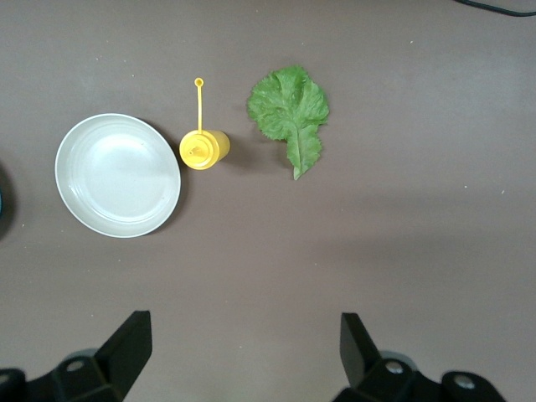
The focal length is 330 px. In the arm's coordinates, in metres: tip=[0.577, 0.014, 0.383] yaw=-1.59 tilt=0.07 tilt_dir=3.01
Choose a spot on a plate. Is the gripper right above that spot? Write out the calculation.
Plate: at (118, 175)
Spot straight below the gripper: (262, 196)
Gap right in the image ≈ -0.236 m
Gap up in the image ≈ 0.039 m
Image right, in the arm's axes = (cos(yaw), sin(yaw)) = (cos(-1.59), sin(-1.59)) = (-0.019, -1.000)
Image up, in the arm's axes = (-sin(yaw), cos(yaw)) = (1.000, -0.019)
Move = gap right × image right + gap up × image up = -0.236 × (-0.019, -1.000) + 0.039 × (1.000, -0.019) = (0.043, 0.235) m
Goal = tip + move = (0.577, 0.014) + (0.043, 0.235) = (0.620, 0.249) m
Distance to move = √(0.043² + 0.235²) = 0.239 m
Lined up (within 0.02 m)? 0.239 ≥ 0.02, so no
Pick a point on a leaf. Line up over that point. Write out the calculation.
Leaf: at (287, 105)
Spot straight below the gripper: (262, 196)
Gap right in the image ≈ 0.040 m
Gap up in the image ≈ 0.145 m
Image right, in the arm's axes = (cos(yaw), sin(yaw)) = (cos(-1.59), sin(-1.59)) = (-0.019, -1.000)
Image up, in the arm's axes = (-sin(yaw), cos(yaw)) = (1.000, -0.019)
Move = gap right × image right + gap up × image up = 0.040 × (-0.019, -1.000) + 0.145 × (1.000, -0.019) = (0.144, -0.043) m
Goal = tip + move = (0.577, 0.014) + (0.144, -0.043) = (0.721, -0.029) m
Distance to move = √(0.144² + (-0.043)²) = 0.150 m
Lined up before moving (within 0.02 m)? 0.150 ≥ 0.02, so no
